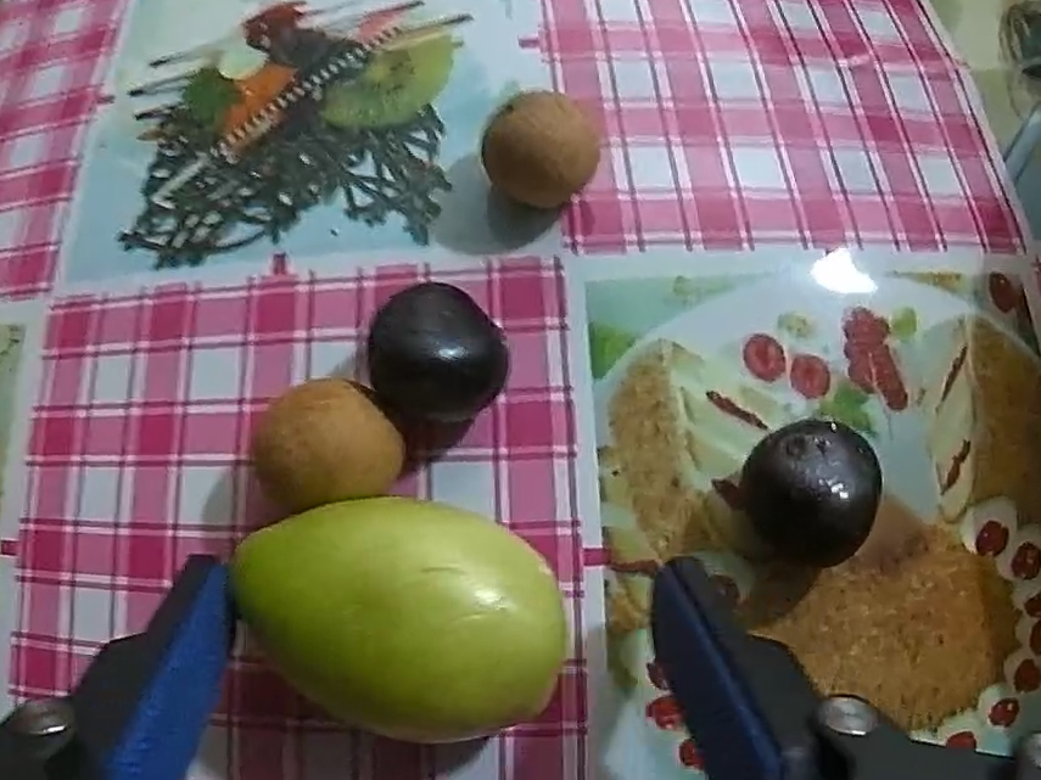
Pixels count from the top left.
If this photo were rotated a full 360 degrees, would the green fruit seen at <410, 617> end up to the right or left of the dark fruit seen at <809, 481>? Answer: left
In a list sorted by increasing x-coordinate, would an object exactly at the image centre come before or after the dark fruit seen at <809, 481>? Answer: before
